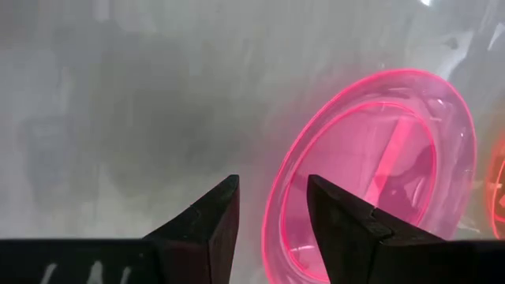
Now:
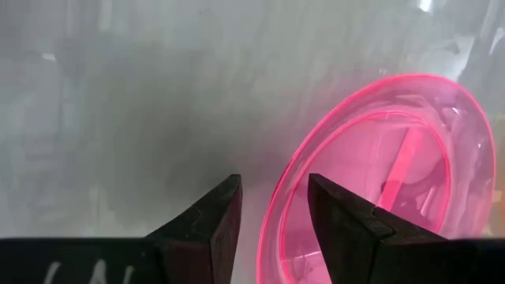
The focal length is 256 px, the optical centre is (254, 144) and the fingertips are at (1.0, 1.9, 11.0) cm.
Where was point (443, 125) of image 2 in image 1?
[431, 117]
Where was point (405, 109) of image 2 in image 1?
[396, 100]
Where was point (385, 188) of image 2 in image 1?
[375, 176]
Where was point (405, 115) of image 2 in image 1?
[397, 107]
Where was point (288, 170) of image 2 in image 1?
[286, 159]
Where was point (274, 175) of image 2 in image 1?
[273, 165]
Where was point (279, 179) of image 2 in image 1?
[278, 169]
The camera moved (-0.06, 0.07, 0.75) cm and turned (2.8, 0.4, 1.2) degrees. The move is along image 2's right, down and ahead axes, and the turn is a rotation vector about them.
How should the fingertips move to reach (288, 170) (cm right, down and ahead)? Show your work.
In image 1: (286, 159)
Lens distortion: small
Corrected for the turn = (286, 159) rotated by (-2.8, -0.4, -1.2) degrees = (285, 171)
Shift in x = 285 - 288 = -3 px, too small to triangulate
Depth by eye ~ 12.2 cm
Right of the camera = (x - centre x) * depth / focal length = (288 - 254) * 12.2 / 256 = 1.6 cm
Down from the camera = (y - centre y) * depth / focal length = (170 - 144) * 12.2 / 256 = 1.2 cm
Offset = (right, down, depth) - fingertips = (1.6, 1.2, 12.2) - (1.0, 1.9, 11.0) = (0.6, -0.7, 1.2) cm
Would closing now pinch that exact spot? maybe
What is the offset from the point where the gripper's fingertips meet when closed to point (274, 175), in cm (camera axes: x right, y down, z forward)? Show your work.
In image 1: (273, 165)
Lens distortion: small
Corrected for the turn = (273, 165) rotated by (-2.8, -0.4, -1.2) degrees = (272, 177)
Shift in x = 272 - 274 = -2 px, too small to triangulate
Depth by eye ~ 12.1 cm
Right of the camera = (x - centre x) * depth / focal length = (274 - 254) * 12.1 / 256 = 0.9 cm
Down from the camera = (y - centre y) * depth / focal length = (175 - 144) * 12.1 / 256 = 1.5 cm
Offset = (right, down, depth) - fingertips = (0.9, 1.5, 12.1) - (1.0, 1.9, 11.0) = (-0.1, -0.4, 1.1) cm
Would closing now pinch that exact spot? maybe
